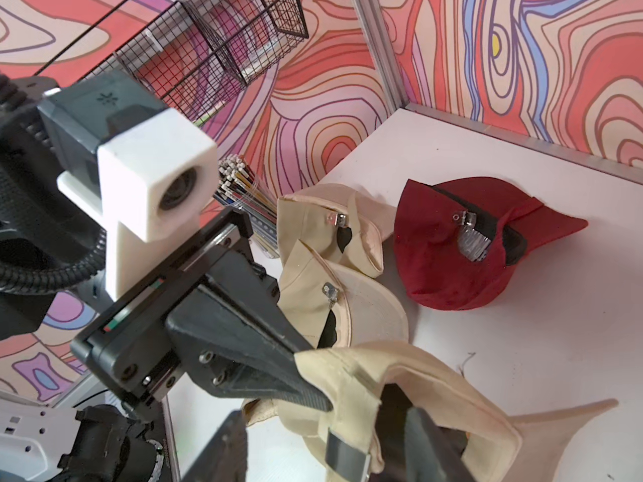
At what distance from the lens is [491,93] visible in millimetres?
580

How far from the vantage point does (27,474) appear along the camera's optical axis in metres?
0.394

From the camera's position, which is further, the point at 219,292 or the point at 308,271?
the point at 308,271

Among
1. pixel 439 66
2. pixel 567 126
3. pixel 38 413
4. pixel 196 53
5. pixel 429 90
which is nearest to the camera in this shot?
pixel 38 413

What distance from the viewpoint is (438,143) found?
0.641 meters

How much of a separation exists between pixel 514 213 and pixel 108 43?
635 mm

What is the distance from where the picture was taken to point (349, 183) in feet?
2.273

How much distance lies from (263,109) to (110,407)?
1.748ft

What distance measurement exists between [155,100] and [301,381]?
11.9 cm

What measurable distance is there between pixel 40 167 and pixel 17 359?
0.711 m

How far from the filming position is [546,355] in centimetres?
36.6

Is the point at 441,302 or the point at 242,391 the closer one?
the point at 242,391

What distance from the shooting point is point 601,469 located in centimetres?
29.8

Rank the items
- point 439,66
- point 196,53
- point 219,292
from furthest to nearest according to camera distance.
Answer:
point 439,66 → point 196,53 → point 219,292

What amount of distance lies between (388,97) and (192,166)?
753 mm

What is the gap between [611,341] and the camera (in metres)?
0.346

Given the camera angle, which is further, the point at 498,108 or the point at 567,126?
the point at 498,108

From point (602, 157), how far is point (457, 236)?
0.248m

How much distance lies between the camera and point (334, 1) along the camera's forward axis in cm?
64.7

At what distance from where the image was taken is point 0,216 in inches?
7.01

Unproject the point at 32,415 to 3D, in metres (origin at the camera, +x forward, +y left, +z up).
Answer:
(0.397, 0.330, -0.186)

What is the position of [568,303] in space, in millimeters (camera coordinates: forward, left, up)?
(384, -287, -67)

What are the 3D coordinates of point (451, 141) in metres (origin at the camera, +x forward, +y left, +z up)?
(0.627, -0.246, 0.176)
